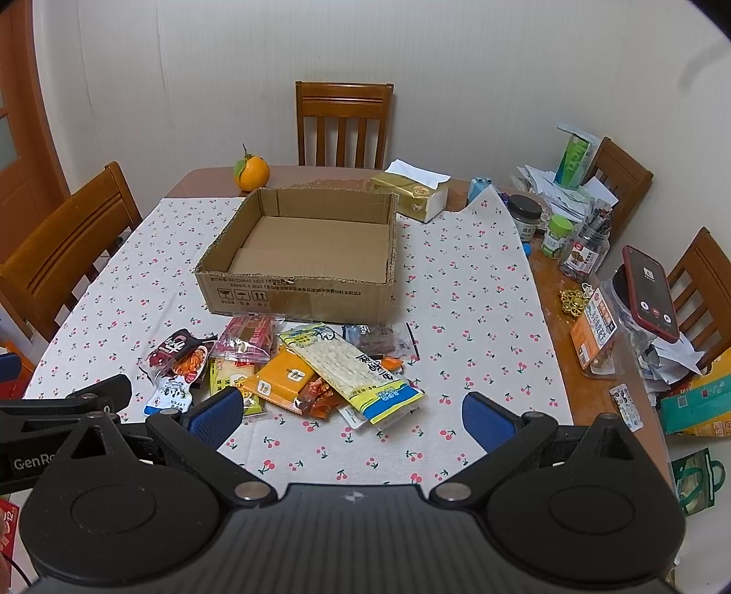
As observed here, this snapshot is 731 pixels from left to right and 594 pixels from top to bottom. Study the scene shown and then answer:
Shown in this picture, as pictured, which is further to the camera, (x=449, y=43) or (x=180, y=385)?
(x=449, y=43)

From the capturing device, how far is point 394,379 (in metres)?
0.355

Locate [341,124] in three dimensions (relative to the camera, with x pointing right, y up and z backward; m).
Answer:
(-0.050, 0.779, -1.249)

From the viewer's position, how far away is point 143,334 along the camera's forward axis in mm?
430

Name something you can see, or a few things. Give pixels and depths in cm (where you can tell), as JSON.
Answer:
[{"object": "tissue box", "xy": [414, 192], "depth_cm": 61.0}, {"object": "phone", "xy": [651, 293]}, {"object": "empty open cardboard box", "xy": [297, 297], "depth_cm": 42.1}, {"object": "white-and-blue pouch", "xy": [169, 395], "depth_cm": 34.8}, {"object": "black-and-red packet", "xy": [181, 354], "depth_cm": 38.6}, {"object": "long yellow-and-blue cracker pack", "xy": [352, 370], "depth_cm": 36.0}]

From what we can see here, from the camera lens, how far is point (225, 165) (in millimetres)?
1471

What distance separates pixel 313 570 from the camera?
0.123 feet

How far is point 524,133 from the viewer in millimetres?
1214

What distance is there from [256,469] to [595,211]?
0.638 m

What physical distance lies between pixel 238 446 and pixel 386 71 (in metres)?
1.383

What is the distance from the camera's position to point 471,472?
0.062 metres

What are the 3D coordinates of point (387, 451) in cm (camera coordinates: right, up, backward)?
(3.6, -14.7, -34.0)

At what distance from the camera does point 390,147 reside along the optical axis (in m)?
1.364

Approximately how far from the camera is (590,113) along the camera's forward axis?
1054 millimetres

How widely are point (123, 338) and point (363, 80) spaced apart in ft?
4.195

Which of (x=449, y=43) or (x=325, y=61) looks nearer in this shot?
(x=449, y=43)

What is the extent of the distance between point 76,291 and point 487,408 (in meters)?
0.855

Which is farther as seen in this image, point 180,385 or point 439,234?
point 439,234
